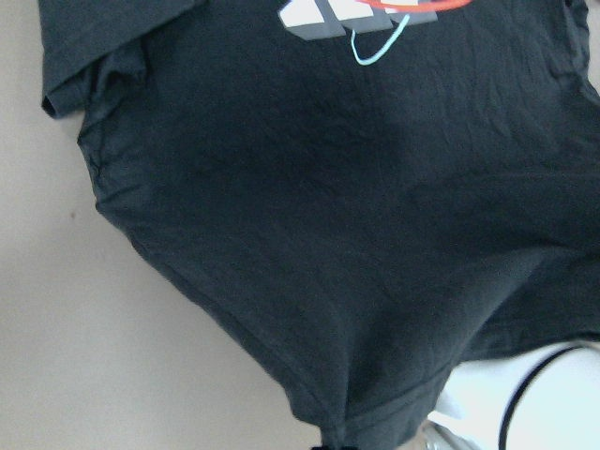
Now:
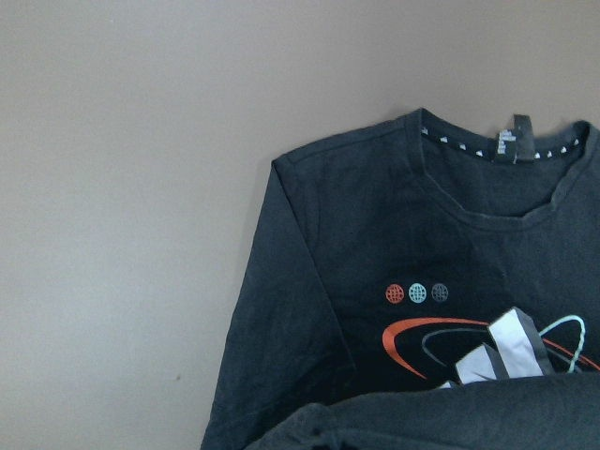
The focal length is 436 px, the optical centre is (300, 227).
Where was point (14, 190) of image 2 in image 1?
out of view
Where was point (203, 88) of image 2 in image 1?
out of view
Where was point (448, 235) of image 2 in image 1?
out of view
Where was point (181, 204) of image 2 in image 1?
out of view
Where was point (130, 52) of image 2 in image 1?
out of view
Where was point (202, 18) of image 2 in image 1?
out of view
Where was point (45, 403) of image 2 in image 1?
out of view
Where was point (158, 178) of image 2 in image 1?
out of view
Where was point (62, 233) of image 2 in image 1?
out of view
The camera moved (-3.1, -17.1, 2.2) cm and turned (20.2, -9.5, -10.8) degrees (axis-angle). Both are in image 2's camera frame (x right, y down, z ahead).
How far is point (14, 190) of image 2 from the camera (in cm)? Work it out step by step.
Same point in image 1: out of view, so can't triangulate
Depth by eye ≈ 35.1 cm
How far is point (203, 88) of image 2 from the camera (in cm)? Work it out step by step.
Same point in image 1: out of view, so can't triangulate
Depth by eye ≈ 38.5 cm
